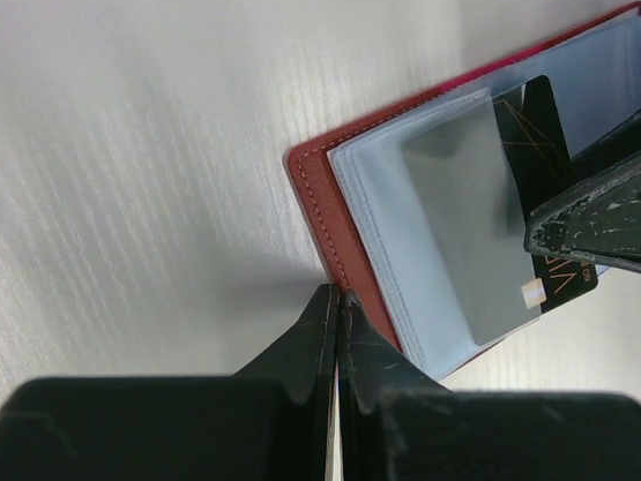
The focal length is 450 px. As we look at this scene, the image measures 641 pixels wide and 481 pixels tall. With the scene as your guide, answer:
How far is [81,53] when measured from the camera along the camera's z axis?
11.2 centimetres

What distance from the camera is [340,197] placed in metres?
0.143

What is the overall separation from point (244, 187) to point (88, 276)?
49 mm

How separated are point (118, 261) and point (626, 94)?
0.196m

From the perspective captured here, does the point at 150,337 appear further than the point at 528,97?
No

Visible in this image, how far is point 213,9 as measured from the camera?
0.121 meters

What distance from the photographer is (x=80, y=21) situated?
0.110 m

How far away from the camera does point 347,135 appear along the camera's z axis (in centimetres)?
14.2

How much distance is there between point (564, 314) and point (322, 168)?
0.137 metres

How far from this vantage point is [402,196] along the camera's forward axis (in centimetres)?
14.8

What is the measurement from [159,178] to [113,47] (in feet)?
0.112

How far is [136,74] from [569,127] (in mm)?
151

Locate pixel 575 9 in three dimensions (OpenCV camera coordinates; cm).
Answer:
(9.6, -8.7, 16.6)

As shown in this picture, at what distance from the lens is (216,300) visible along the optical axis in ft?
0.453

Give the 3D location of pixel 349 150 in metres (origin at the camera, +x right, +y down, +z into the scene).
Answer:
(0.009, -0.028, 0.140)

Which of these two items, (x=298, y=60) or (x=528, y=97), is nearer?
(x=298, y=60)

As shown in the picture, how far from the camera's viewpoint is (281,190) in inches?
5.45

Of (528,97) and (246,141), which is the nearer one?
(246,141)

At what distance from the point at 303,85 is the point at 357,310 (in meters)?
0.068

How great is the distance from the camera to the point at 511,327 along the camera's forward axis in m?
0.172

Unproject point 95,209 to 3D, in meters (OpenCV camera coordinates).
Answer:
(-0.059, -0.008, 0.120)
